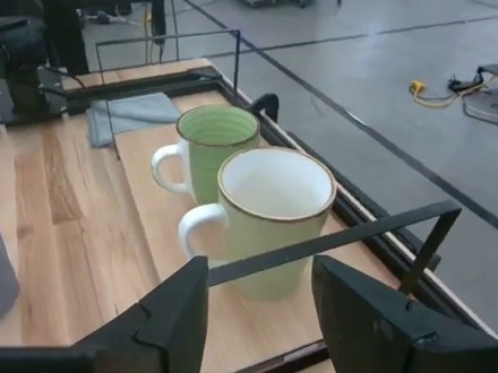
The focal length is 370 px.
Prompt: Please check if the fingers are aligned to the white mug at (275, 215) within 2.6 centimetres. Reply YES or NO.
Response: NO

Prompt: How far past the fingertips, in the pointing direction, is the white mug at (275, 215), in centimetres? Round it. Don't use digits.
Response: sixteen centimetres

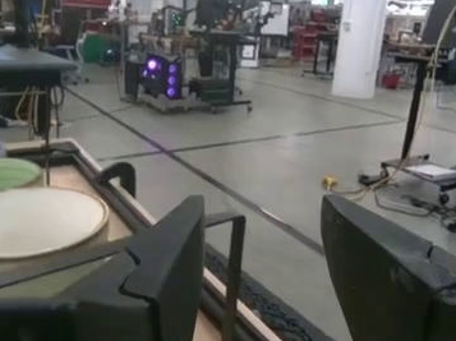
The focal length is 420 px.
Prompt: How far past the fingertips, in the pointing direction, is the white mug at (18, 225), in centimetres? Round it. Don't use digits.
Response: twelve centimetres

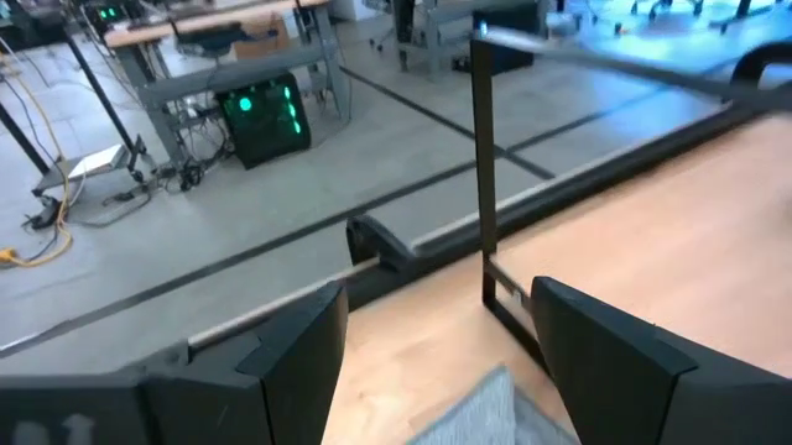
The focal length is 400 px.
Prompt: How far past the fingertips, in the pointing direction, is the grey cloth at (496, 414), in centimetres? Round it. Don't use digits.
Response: five centimetres

